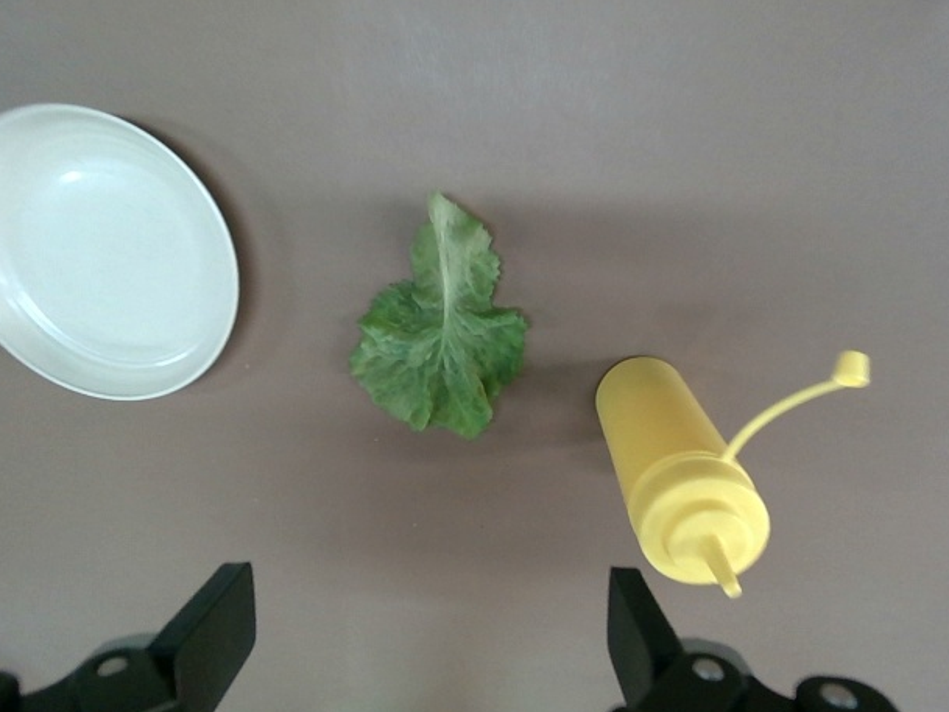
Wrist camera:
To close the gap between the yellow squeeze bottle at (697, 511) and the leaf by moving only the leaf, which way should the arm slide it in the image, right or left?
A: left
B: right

B

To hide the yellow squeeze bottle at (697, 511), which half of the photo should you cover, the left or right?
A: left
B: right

B

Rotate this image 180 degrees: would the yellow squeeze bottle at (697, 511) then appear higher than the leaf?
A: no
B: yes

B

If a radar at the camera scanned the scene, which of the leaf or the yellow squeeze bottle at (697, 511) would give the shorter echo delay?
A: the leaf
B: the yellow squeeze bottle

B

